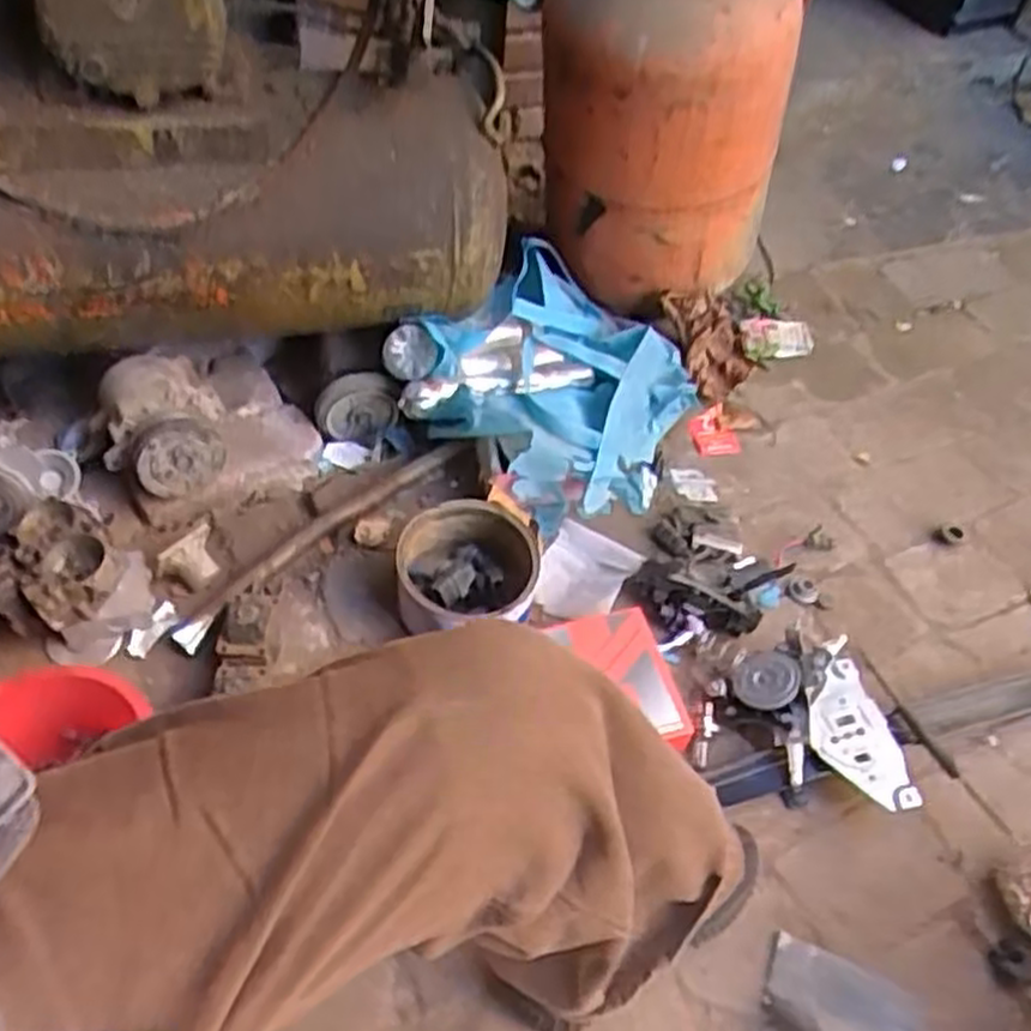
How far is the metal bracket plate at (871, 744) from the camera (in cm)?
94.2
